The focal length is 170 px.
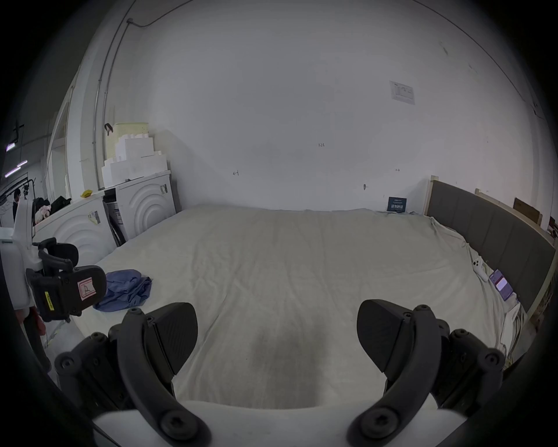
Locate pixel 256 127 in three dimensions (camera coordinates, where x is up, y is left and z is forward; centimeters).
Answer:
(70.0, 16.4, 106.9)

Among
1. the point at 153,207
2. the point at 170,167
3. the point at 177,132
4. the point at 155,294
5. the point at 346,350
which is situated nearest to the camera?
the point at 346,350

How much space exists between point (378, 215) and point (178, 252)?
121.0 cm

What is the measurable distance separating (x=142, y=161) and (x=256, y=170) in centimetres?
91.8

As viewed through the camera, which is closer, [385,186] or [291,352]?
[291,352]

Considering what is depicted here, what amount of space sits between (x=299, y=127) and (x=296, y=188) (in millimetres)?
453

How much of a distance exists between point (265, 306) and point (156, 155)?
4.662 ft

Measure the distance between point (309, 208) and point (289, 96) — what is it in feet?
2.789

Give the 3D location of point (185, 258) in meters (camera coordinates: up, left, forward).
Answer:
(-0.144, 0.384, 0.602)

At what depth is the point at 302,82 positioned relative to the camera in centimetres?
88.5

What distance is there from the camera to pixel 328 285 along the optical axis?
482 millimetres

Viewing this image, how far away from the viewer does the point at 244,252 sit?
0.660 m

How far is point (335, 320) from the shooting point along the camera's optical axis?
363 millimetres

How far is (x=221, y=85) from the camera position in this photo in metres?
0.952

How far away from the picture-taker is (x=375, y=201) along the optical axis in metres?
1.136

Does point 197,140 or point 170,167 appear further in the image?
point 170,167

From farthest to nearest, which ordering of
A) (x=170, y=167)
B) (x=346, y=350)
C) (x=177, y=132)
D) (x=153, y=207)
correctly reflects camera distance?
(x=170, y=167)
(x=177, y=132)
(x=153, y=207)
(x=346, y=350)

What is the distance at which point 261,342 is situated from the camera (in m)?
0.317

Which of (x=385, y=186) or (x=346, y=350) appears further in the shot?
(x=385, y=186)

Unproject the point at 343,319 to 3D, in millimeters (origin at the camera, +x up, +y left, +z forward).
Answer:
(-246, -165, 361)

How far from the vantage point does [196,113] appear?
1.066 meters

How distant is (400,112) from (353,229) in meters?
1.009

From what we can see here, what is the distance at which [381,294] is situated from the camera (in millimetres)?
419
